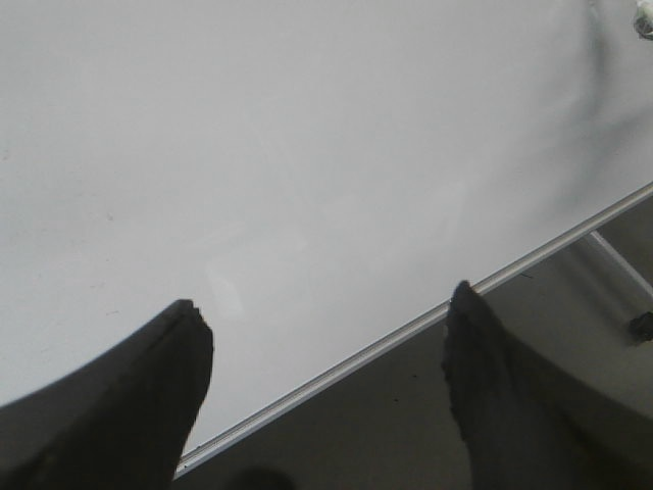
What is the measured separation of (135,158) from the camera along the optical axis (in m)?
0.313

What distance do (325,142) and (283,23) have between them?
0.086 metres

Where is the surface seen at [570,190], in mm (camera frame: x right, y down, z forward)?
(242, -32, 501)

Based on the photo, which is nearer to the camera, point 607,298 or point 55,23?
point 55,23

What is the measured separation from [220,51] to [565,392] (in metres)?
0.287

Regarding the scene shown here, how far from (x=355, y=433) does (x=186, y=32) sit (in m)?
0.979

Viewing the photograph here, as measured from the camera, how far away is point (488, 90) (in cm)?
40.9

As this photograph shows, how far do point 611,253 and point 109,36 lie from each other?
48.25 inches

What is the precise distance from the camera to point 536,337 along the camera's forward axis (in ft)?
3.878

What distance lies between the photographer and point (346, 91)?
35.6cm

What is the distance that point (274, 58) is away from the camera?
0.326 meters

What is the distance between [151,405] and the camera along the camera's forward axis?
0.089 meters

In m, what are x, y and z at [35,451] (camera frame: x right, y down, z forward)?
(-0.035, 0.028, 0.061)

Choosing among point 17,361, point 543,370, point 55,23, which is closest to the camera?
point 543,370

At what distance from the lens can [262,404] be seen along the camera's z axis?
442 mm

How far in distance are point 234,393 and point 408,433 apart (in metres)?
0.772

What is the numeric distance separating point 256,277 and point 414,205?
146 mm

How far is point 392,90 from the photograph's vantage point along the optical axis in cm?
37.1

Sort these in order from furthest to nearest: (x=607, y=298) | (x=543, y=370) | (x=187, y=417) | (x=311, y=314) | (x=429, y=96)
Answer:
(x=607, y=298) → (x=311, y=314) → (x=429, y=96) → (x=187, y=417) → (x=543, y=370)

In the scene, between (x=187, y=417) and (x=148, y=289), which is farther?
(x=148, y=289)

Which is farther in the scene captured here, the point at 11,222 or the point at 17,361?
the point at 17,361

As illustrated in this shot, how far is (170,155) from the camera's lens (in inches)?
12.68

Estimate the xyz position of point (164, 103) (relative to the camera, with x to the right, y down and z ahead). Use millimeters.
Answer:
(-100, -73, 309)
